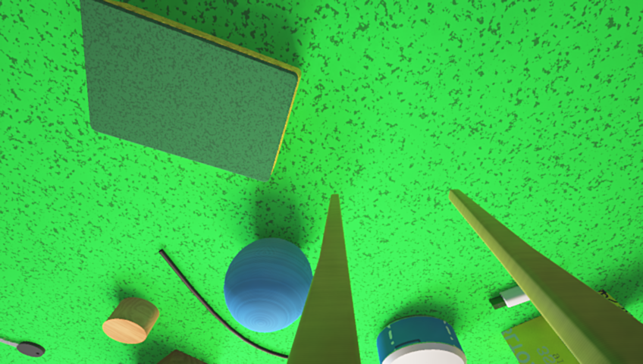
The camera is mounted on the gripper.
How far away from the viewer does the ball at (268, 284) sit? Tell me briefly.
Maybe 0.167 metres.
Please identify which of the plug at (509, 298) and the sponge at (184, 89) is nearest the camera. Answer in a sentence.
The sponge is the nearer one.
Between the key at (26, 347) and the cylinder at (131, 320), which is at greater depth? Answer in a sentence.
The key, it's more distant.
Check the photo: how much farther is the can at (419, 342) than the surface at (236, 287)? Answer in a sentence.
The gap is 0.072 metres.
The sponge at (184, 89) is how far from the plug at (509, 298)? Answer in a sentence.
I get 0.312 metres.
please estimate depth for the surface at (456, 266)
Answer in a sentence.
The surface at (456, 266) sits about 0.235 metres away.
